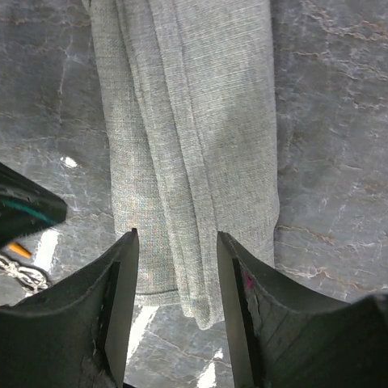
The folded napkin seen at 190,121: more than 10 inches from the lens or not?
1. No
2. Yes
1
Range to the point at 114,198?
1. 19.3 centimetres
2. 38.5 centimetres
1
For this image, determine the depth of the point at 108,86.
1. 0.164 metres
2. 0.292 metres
1
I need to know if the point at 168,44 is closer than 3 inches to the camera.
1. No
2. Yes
1
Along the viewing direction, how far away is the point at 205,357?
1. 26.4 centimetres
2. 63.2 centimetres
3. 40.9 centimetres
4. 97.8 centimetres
1
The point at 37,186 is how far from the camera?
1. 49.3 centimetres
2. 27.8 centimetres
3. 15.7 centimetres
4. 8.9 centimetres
3
